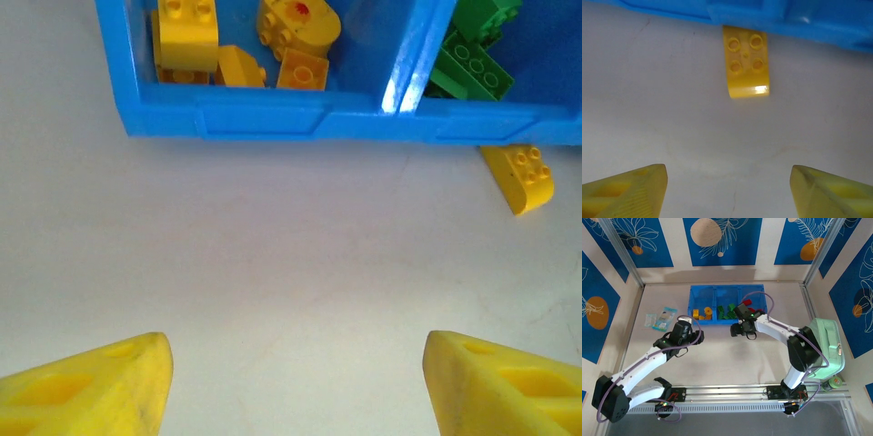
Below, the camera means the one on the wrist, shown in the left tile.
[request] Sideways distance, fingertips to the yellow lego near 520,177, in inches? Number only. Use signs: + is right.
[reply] +6.7
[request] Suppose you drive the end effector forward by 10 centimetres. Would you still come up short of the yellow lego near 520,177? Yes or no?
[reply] Yes
